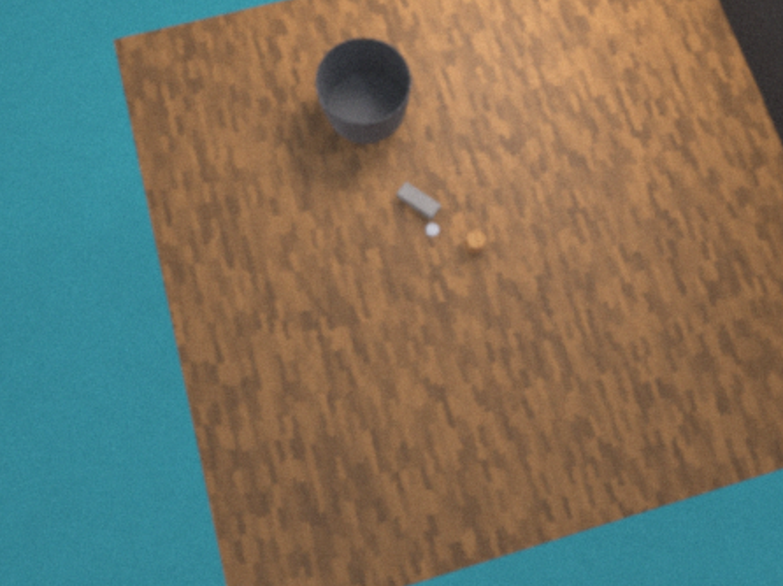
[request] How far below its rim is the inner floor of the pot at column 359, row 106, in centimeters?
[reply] 9.1
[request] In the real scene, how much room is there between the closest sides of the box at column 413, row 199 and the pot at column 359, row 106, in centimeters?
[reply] 8.7
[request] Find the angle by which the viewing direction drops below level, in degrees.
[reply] 77
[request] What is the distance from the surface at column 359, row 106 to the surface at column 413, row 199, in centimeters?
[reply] 20.0
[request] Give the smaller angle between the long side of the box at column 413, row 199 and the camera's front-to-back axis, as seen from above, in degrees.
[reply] 51
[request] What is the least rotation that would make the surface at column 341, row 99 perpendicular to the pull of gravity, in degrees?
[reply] 1
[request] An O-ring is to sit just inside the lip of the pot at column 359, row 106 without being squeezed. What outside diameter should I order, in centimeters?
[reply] 15.2
